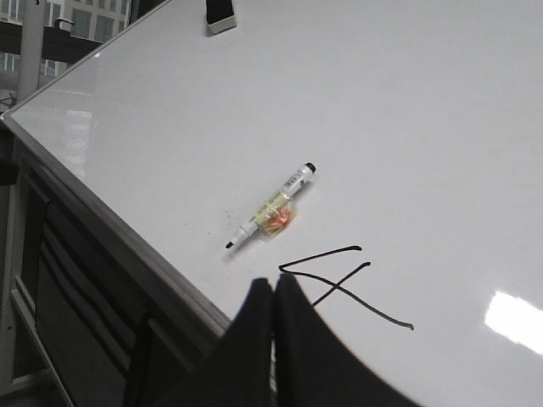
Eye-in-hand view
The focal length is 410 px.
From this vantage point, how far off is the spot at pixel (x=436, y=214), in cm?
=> Approx. 39.7 cm
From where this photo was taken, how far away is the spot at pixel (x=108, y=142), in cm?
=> Approx. 66.5 cm
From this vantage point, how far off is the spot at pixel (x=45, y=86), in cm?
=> Approx. 88.2 cm
